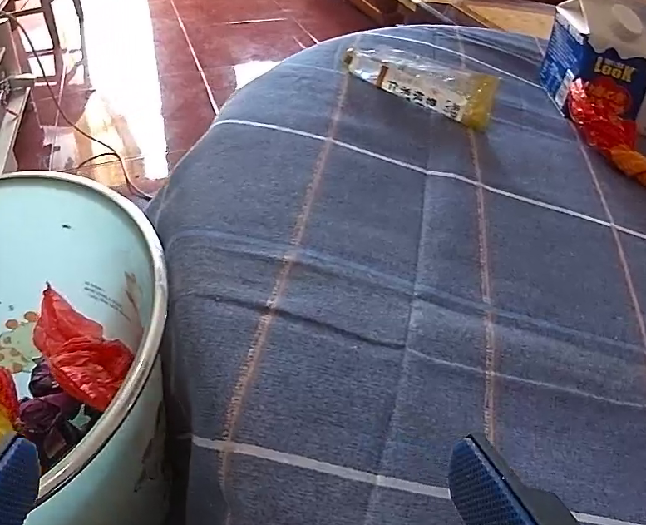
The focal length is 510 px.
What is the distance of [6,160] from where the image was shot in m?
1.085

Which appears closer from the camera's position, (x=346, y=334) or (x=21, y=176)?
(x=346, y=334)

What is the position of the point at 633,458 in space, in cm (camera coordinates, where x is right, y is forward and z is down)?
(13.1, 17.2, 7.6)

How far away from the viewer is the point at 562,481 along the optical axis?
0.523 feet

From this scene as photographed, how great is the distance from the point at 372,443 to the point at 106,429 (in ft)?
0.308

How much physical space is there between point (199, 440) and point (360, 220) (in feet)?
0.414

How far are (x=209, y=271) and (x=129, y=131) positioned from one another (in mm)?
1417

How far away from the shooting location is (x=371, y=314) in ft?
0.665

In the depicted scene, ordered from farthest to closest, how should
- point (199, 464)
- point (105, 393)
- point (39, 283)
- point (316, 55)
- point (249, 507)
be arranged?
point (316, 55) → point (39, 283) → point (105, 393) → point (199, 464) → point (249, 507)

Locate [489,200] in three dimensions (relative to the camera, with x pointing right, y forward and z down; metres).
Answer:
(0.093, 0.276, -0.035)

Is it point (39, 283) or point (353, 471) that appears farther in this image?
point (39, 283)

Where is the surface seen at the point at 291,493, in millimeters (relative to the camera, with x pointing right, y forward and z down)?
(-8, 148, 71)

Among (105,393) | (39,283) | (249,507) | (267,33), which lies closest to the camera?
(249,507)

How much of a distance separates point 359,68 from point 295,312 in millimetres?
215

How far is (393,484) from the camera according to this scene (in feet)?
0.498

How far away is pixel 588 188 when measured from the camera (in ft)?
1.001

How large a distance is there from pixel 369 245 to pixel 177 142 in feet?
4.317

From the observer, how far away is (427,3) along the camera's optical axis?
1097 millimetres

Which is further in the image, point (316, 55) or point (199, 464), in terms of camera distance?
point (316, 55)

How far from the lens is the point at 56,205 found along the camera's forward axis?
0.277m

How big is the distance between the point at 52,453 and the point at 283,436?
0.176 meters

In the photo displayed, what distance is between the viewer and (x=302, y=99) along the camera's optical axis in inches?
12.48

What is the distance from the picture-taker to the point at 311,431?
16.3 cm
